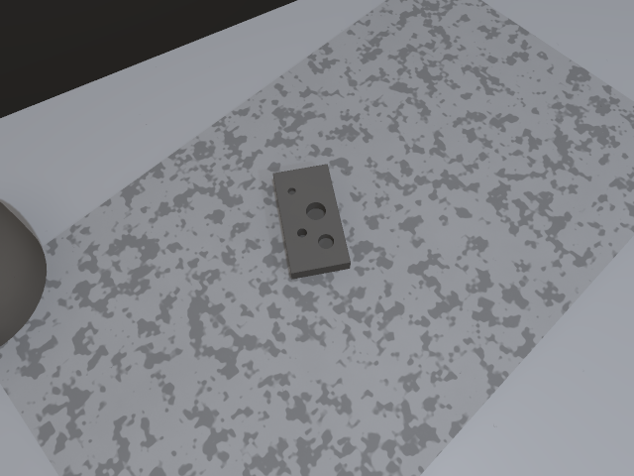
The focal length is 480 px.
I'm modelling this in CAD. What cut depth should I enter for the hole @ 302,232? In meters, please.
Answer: 0.011
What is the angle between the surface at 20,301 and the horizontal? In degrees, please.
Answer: 84
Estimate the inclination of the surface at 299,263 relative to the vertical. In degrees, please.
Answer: 90
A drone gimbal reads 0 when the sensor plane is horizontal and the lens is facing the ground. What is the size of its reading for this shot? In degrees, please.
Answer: 24
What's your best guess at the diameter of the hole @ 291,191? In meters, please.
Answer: 0.006
